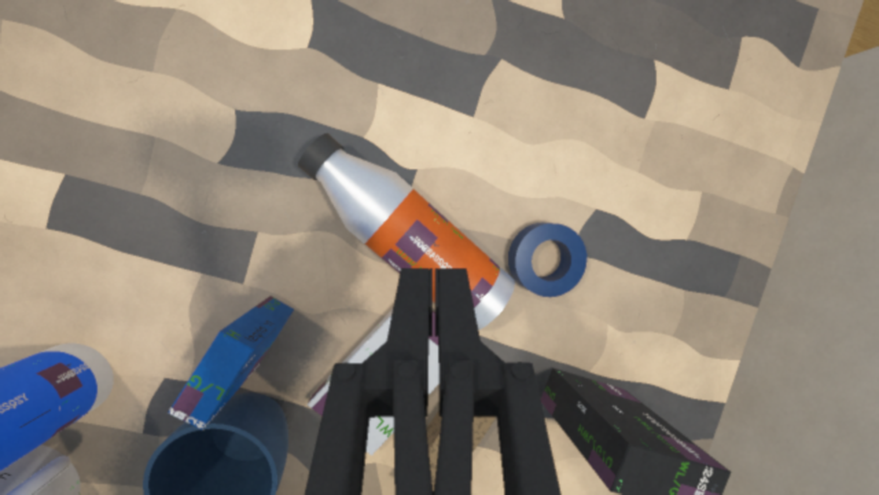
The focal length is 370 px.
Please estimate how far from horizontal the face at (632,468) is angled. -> 0°.
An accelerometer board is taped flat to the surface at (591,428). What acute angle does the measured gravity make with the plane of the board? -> 0°.
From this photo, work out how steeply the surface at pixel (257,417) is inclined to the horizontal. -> 85°.
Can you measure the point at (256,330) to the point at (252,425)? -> 7cm.
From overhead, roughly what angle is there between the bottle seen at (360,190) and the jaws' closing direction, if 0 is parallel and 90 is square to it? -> 41°.
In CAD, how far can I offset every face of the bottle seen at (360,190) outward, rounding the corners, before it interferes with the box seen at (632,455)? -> 9cm.
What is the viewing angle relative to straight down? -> 9°.
